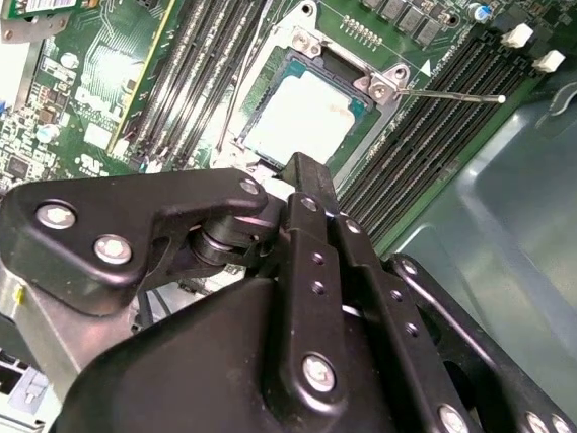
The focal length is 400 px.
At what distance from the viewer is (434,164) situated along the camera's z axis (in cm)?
22.5

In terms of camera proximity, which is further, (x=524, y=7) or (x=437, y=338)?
(x=524, y=7)

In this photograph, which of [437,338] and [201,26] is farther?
[201,26]

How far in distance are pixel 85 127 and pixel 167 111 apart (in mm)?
51

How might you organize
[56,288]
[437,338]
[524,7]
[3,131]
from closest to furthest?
[56,288] → [437,338] → [524,7] → [3,131]

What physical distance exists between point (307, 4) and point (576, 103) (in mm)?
130

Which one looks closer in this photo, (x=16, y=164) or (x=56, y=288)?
(x=56, y=288)

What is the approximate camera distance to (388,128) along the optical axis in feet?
0.711

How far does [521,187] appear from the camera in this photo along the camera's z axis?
189 millimetres

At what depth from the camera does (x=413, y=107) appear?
21.1 cm

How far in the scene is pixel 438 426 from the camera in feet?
0.209

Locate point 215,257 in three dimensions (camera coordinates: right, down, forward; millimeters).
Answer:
(-20, 11, 108)

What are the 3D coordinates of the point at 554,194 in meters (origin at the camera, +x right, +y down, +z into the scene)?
(0.111, -0.009, 0.171)

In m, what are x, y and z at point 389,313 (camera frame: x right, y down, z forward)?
(0.021, 0.021, 0.087)

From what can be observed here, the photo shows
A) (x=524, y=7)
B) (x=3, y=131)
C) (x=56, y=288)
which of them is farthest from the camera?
(x=3, y=131)

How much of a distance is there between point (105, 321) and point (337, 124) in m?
0.165

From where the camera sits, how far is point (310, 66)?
0.648 ft

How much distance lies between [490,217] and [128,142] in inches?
7.32

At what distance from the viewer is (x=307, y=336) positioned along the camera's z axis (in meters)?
0.069

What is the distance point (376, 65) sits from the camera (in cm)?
20.0

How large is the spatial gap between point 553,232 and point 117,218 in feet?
0.536

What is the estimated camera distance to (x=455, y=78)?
202mm

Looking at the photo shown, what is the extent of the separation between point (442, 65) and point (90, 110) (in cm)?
18.7
